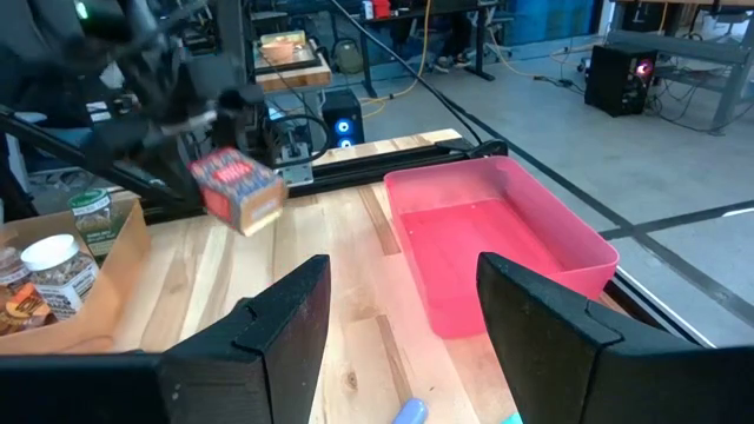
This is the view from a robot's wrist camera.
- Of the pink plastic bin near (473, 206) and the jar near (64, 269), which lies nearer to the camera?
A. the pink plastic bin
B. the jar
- B
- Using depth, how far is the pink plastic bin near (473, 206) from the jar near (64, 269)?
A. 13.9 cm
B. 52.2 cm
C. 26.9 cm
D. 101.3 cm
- B
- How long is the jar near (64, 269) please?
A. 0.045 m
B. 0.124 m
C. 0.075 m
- C
